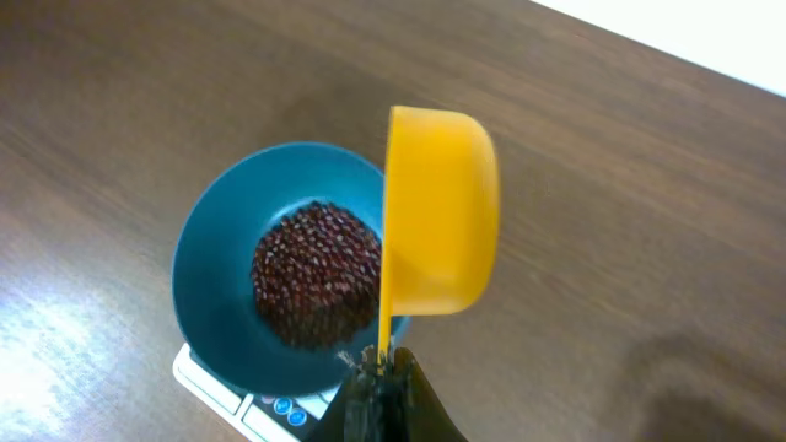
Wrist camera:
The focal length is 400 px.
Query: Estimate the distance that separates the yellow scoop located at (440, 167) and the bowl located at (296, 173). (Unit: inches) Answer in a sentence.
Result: That's roughly 8.5 inches.
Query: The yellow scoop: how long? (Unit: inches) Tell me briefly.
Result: About 2.2 inches.
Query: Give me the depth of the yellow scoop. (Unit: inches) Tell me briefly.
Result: 4.1 inches.
